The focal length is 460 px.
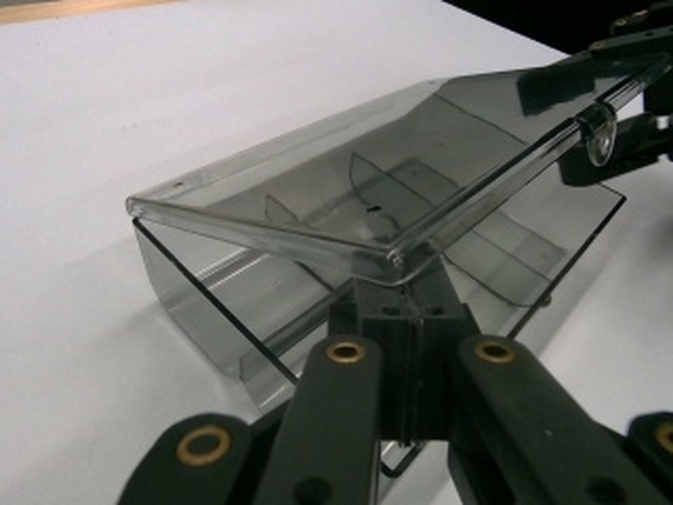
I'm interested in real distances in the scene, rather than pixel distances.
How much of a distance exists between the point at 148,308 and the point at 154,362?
2.7 centimetres

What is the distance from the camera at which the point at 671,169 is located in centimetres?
32.6

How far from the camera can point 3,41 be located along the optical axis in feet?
1.089

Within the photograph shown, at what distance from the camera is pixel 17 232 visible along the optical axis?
8.23 inches

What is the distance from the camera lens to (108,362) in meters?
0.170

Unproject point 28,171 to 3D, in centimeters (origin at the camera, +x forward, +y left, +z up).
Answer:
(23.9, 16.1, 4.2)

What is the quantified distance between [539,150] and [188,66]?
291 mm

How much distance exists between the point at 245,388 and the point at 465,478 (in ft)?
0.376

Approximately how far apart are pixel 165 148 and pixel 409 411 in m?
0.237

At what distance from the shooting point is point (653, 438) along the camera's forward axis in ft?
0.182

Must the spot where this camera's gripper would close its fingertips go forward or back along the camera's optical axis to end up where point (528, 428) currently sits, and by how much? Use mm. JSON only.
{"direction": "back", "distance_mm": 59}

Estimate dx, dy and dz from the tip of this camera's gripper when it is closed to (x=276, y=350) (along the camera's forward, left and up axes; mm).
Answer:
(69, 36, -31)

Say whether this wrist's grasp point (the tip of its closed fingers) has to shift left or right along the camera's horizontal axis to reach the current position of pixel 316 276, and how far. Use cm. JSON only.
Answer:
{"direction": "left", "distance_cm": 2.1}

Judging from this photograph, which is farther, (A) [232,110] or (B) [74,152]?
(A) [232,110]

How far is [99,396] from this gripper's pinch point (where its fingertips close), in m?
0.115

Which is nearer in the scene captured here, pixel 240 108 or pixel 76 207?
pixel 76 207

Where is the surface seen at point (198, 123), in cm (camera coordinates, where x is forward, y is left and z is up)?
(29.2, 8.7, 8.2)

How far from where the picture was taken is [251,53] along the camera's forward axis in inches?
14.62

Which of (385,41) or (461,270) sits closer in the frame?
(461,270)

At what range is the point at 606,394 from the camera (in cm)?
18.7

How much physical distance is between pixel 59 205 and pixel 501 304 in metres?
0.219

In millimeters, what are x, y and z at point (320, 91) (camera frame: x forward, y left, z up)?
(342, 12, 121)

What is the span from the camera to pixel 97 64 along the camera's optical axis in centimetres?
32.7

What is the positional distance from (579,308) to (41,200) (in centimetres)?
26.9

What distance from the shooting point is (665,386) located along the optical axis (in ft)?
0.635

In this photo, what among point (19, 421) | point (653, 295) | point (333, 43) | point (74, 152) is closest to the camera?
point (19, 421)

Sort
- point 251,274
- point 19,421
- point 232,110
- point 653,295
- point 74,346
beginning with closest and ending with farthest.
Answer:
1. point 19,421
2. point 74,346
3. point 251,274
4. point 653,295
5. point 232,110
